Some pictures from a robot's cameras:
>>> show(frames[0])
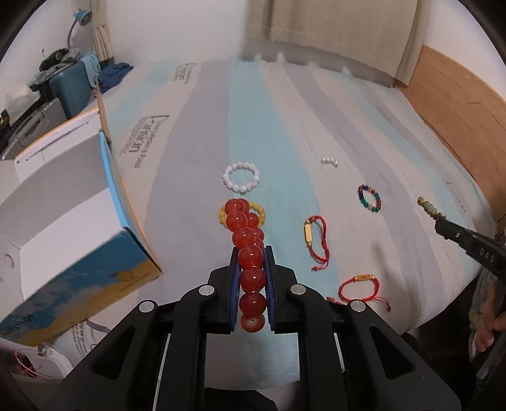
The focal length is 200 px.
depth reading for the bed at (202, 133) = 0.445 m
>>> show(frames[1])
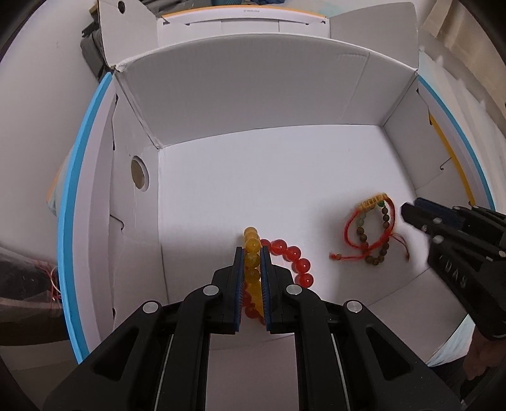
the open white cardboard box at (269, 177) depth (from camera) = 0.198 m
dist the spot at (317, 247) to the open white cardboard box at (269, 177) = 0.085 m
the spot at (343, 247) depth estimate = 0.175 m
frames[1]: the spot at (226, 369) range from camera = 0.136 m
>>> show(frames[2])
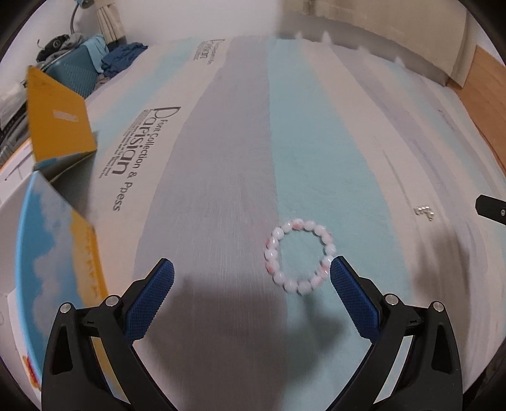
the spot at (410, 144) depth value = 0.296 m
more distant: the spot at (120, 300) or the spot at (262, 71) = the spot at (262, 71)
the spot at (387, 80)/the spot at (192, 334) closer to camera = the spot at (192, 334)
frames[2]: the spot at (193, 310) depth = 0.149 m
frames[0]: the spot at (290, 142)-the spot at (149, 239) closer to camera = the spot at (149, 239)
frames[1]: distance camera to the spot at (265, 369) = 0.138 m
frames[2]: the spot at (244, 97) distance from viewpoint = 0.353 m
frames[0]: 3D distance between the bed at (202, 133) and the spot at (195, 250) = 0.307 m
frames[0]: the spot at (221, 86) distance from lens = 0.675 m
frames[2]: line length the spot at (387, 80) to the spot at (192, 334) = 0.912 m
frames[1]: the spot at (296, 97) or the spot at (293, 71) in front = the spot at (293, 71)
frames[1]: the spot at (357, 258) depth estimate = 0.171 m
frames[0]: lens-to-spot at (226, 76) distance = 0.747 m
